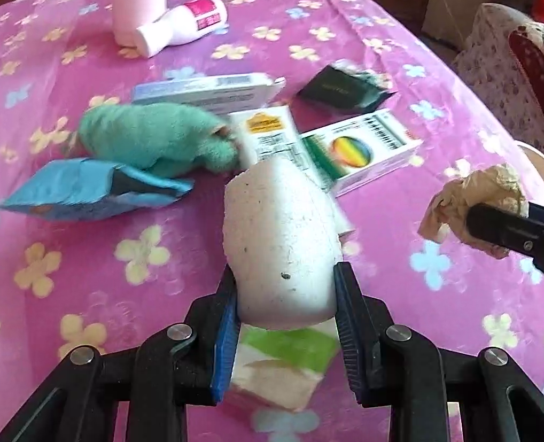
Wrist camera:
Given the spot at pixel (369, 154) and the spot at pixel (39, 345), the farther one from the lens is the spot at pixel (369, 154).
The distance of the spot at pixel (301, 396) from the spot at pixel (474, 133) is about 0.347 m.
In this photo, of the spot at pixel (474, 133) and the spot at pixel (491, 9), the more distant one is the spot at pixel (491, 9).
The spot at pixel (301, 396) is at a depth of 0.155 m.
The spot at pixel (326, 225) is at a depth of 0.119 m.
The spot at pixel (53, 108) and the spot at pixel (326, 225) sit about 0.306 m from each other.
